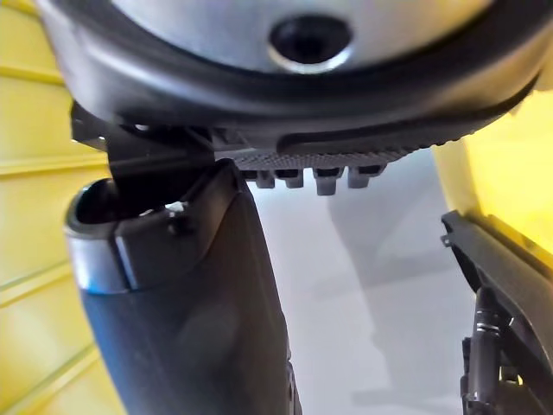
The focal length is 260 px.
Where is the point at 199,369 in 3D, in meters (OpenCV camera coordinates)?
(-0.019, 0.037, 0.061)

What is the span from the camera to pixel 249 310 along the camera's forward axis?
2.69 inches

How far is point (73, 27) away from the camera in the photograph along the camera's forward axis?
1.79 inches

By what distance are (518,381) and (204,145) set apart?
7.31 inches

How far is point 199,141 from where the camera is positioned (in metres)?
0.063

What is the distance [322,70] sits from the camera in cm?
5.3

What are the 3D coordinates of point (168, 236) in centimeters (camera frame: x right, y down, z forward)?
(-2.3, 0.5, 5.3)

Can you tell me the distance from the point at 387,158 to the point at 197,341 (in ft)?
0.228

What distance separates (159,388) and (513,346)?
168mm

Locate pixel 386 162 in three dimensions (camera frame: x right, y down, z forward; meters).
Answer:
(0.033, -0.016, 0.082)

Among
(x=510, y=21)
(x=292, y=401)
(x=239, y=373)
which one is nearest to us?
(x=510, y=21)

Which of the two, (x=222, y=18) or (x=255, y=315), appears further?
(x=255, y=315)

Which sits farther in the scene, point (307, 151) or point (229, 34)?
point (307, 151)

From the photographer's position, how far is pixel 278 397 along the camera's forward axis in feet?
0.267

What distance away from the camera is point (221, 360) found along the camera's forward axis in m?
0.063

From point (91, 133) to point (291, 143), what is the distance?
0.049 m

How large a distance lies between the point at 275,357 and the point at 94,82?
0.083 metres

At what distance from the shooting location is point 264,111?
0.055 meters

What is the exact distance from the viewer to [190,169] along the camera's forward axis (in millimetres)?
61

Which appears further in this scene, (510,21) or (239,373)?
(239,373)

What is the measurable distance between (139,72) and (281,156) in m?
0.040

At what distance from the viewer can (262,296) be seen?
74 millimetres

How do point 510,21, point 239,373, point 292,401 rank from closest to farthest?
point 510,21, point 239,373, point 292,401
